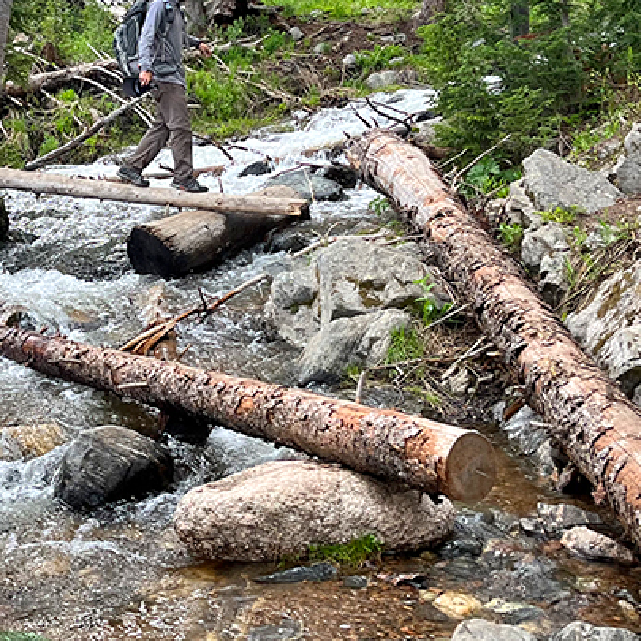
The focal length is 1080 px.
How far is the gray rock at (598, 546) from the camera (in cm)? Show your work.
Edges: (562, 533), (636, 564)
Real span ≈ 40.9 cm
Span in the image = √((636 − 562)² + (564 − 533)²) = 80 px
Distance = focal length × real span / span in the image = 1080 × 40.9 / 80 = 552.1 cm
